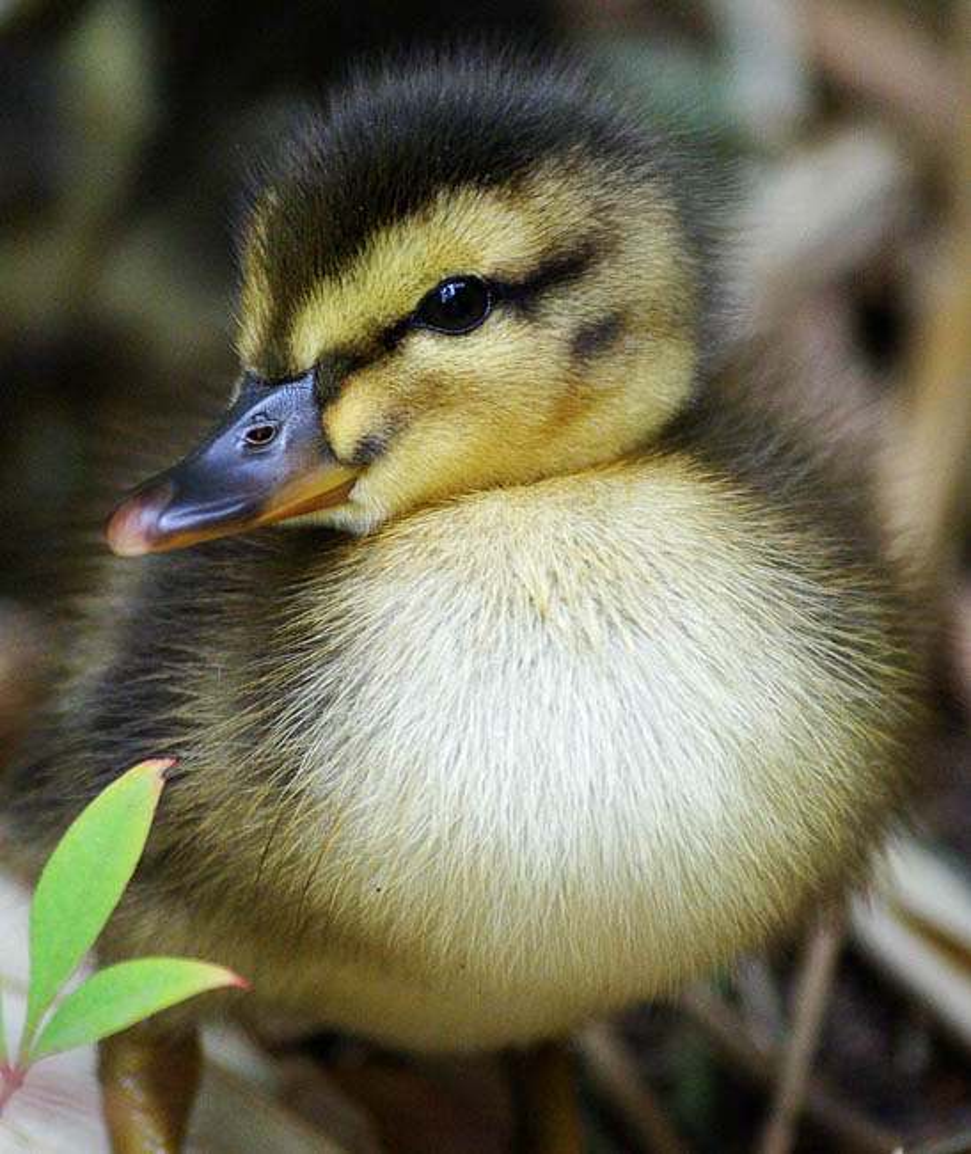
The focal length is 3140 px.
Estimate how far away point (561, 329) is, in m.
0.228
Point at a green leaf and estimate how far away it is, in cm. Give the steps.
Position in the image: (87, 879)
Edge pixels: (23, 1043), (148, 762)
Size in pixels = √((148 − 23)² + (1043 − 762)²) = 308 px
Real size ≈ 1.9 cm
Depth = focal length × real size ÷ size in pixels = 3140 × 1.9 ÷ 308 = 19.4 cm
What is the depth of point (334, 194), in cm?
22.2
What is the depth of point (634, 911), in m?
0.219
